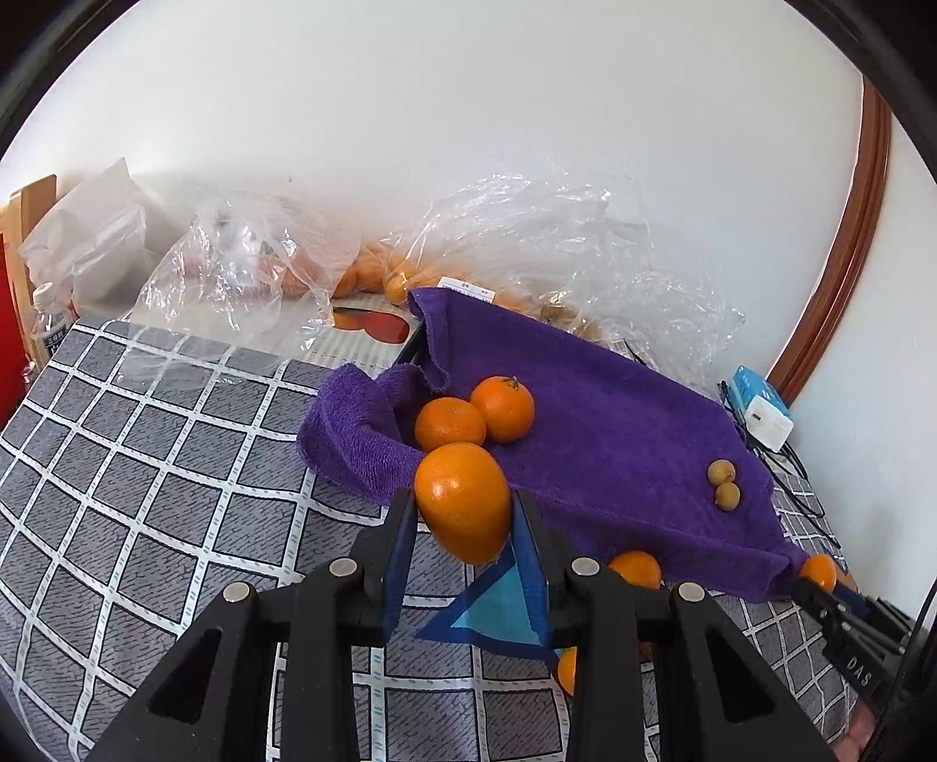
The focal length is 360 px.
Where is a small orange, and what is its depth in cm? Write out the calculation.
Position in the image: (447, 419)
Opposite edges: (415, 428), (482, 418)
Apparent span = √((482 − 415)² + (428 − 418)²) = 68 px
Actual span ≈ 3.9 cm
Depth = focal length × actual span / apparent span = 360 × 3.9 / 68 = 20.6 cm
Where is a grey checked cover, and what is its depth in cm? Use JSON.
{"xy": [187, 472], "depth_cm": 14.6}
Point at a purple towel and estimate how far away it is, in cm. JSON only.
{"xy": [613, 459], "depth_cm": 25.3}
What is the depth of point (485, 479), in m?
0.111
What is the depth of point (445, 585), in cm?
15.2
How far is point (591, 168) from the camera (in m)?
0.344
